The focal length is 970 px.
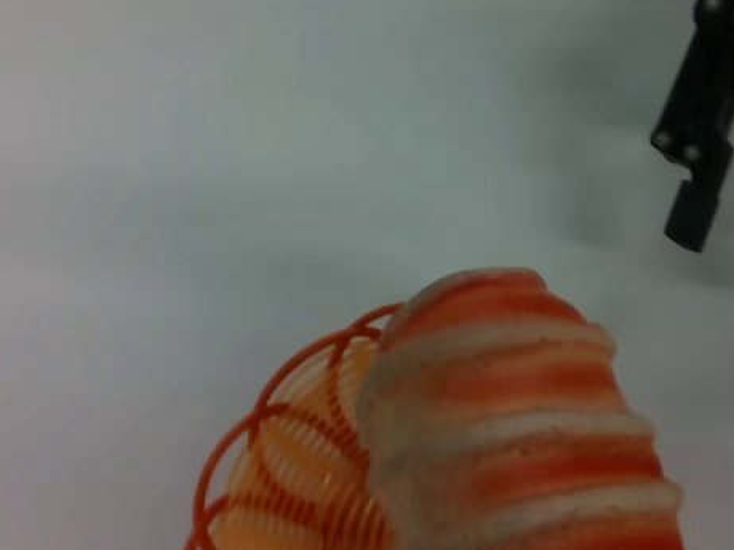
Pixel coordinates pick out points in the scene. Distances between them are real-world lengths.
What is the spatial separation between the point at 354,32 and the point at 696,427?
0.711 feet

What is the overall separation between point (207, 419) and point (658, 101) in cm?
21.4

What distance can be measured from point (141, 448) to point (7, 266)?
97 millimetres

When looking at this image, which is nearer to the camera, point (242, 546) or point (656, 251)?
point (242, 546)

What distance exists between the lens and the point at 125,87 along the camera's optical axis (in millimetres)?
414

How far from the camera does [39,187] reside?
1.276 feet

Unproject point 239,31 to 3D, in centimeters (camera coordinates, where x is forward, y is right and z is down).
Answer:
(42.6, -5.6, -10.7)

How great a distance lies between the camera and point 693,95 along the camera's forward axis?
0.896 feet

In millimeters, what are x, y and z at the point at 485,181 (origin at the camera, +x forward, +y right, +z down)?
(373, 45, -36)

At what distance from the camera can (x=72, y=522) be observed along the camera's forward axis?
0.316 meters

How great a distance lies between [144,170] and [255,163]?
45 mm

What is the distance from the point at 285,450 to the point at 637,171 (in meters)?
0.173

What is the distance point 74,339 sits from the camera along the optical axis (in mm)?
351

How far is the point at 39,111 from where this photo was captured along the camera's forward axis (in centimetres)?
41.1

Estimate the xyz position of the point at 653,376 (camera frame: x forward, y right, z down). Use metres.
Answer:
(0.326, 0.095, 0.034)

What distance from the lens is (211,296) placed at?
1.168 feet

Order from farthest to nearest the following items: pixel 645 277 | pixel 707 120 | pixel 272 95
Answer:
pixel 272 95, pixel 645 277, pixel 707 120

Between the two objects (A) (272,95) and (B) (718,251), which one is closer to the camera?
(B) (718,251)

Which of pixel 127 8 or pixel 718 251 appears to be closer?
pixel 718 251

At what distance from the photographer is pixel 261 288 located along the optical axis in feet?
1.169

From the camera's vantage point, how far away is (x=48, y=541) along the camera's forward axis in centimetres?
31.3

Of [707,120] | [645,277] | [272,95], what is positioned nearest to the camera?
[707,120]

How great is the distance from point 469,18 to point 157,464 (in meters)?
0.228
